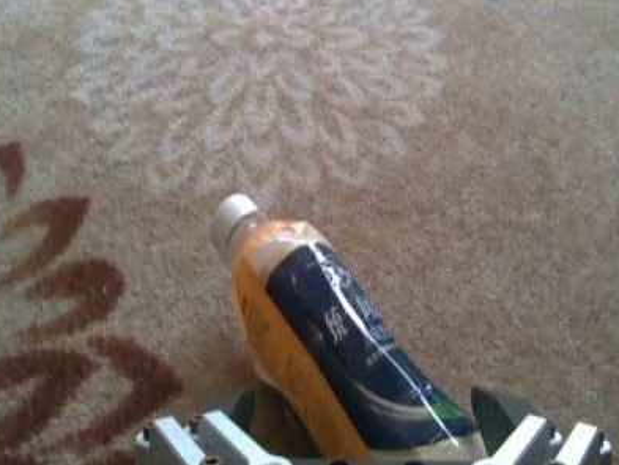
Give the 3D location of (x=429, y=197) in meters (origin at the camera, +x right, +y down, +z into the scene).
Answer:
(0.084, -0.018, 0.356)

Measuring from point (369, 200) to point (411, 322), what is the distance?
8.1cm

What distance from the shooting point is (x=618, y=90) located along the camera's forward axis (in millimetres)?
422

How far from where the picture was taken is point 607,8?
0.494 meters

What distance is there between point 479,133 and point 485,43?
104mm

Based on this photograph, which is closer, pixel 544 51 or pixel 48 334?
pixel 48 334

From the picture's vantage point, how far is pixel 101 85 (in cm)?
43.1

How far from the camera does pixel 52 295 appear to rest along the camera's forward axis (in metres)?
0.317

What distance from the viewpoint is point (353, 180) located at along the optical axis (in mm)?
366

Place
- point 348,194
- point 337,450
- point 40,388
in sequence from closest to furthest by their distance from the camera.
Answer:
point 337,450, point 40,388, point 348,194

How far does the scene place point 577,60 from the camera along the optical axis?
17.57 inches

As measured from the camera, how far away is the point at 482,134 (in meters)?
0.392

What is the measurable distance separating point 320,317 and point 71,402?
14.3 cm

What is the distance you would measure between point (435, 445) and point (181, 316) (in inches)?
6.52

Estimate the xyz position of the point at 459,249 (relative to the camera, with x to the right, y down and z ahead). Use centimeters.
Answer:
(9.8, 0.8, 33.0)

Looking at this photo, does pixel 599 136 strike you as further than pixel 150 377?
Yes

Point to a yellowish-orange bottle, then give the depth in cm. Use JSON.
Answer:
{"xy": [320, 345], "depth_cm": 22.9}

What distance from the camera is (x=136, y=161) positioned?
1.248 feet
